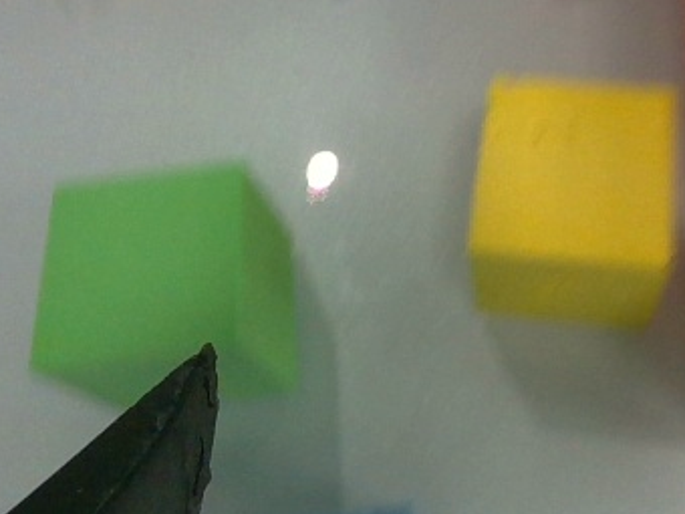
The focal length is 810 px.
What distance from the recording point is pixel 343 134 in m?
0.334

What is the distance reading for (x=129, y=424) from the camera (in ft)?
0.294

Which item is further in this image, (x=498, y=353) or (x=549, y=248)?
(x=498, y=353)

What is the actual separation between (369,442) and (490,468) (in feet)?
0.140

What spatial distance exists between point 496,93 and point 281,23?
0.475 ft

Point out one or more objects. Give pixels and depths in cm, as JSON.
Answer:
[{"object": "green cube", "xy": [166, 277], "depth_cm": 24.9}]

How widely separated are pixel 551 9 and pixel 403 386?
178mm

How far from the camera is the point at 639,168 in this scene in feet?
0.765

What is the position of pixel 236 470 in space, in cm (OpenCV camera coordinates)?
(-3.5, 7.3, 29.0)

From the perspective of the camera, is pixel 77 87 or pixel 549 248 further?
pixel 77 87

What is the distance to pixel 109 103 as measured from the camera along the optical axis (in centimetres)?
36.2

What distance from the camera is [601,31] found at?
0.331m

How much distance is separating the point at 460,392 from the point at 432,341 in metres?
0.021

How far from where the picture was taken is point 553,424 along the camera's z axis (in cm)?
27.4

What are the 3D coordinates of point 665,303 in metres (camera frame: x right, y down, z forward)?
(0.116, 0.017, 0.280)

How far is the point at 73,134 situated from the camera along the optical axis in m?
0.358

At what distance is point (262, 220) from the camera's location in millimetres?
272

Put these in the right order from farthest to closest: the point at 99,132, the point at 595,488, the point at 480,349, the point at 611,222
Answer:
the point at 99,132, the point at 480,349, the point at 595,488, the point at 611,222
